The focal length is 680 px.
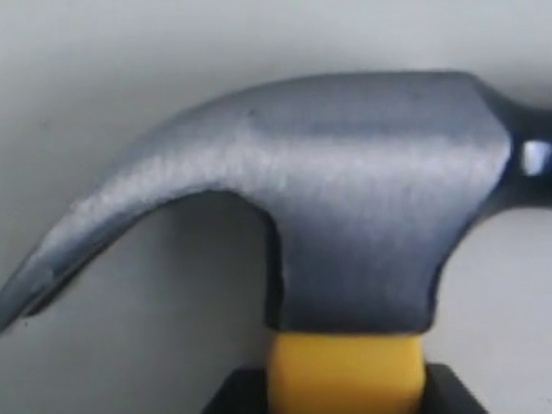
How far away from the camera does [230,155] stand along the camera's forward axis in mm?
88

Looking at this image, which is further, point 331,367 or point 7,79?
point 7,79

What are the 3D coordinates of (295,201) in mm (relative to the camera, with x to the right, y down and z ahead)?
(3, -1, 89)

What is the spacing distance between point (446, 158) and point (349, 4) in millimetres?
40

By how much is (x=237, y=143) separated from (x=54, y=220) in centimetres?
5.0

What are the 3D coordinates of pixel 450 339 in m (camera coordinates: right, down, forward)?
(0.032, 0.024, 0.121)

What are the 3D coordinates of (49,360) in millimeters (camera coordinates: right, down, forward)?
(-41, 28, 127)

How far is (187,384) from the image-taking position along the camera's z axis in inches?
4.96

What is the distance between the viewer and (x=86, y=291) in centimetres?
12.5

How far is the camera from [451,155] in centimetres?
8.7

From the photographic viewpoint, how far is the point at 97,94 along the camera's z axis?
0.12 m

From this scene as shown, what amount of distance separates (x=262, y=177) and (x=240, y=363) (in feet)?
0.16

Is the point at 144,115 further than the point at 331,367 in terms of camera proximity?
Yes

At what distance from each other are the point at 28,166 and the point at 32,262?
1.12 inches

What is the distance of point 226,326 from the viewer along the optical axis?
0.406ft

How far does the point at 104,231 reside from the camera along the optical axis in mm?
94

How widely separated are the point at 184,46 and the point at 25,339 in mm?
60

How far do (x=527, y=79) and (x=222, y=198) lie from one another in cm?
5.6

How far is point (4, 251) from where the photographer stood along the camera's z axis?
0.12 meters

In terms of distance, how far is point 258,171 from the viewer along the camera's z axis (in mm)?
88

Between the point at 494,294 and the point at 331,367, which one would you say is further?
the point at 494,294
